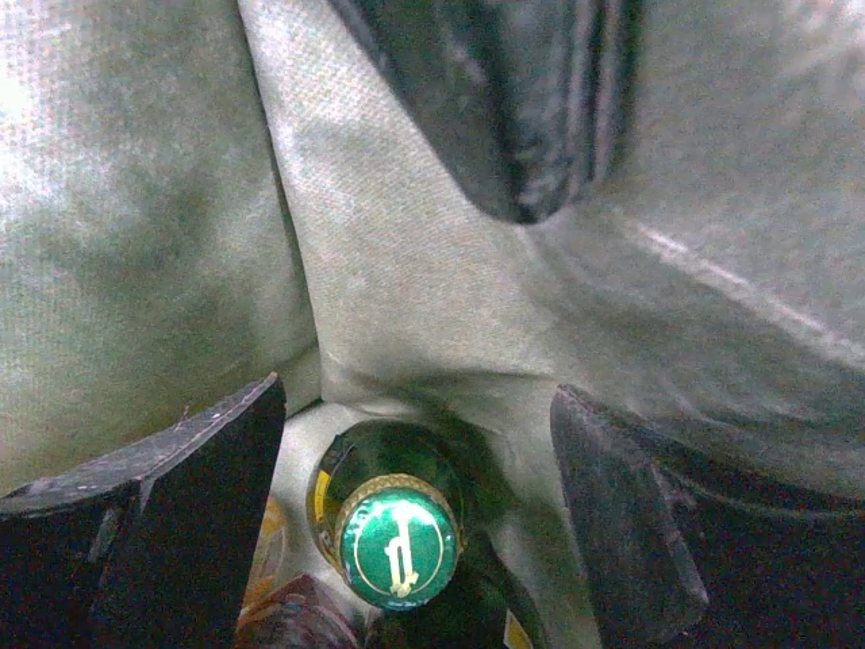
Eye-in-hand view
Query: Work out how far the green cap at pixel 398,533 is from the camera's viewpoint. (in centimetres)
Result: 10.8
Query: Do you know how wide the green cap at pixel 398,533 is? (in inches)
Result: 1.0
